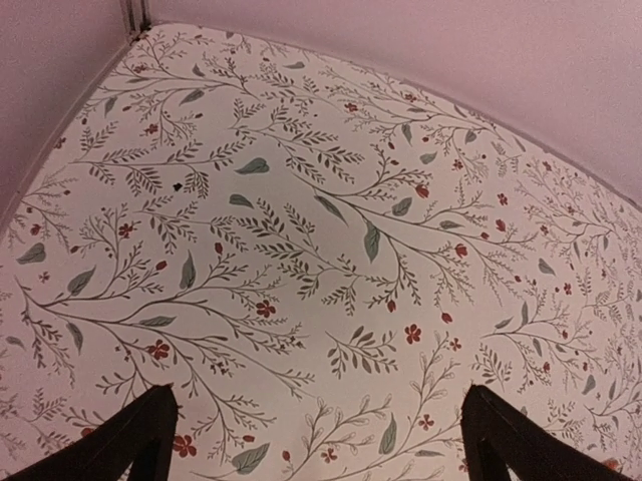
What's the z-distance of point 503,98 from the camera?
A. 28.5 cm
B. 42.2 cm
B
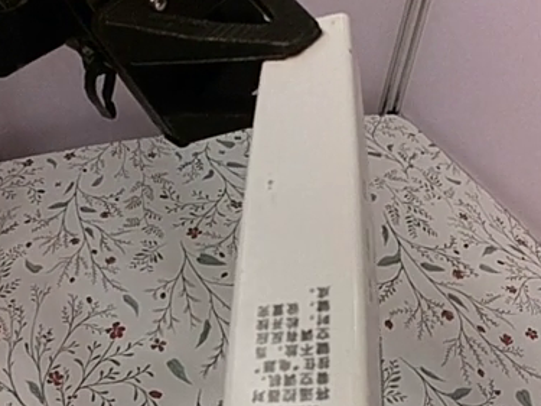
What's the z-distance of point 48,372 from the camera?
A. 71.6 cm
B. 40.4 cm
B
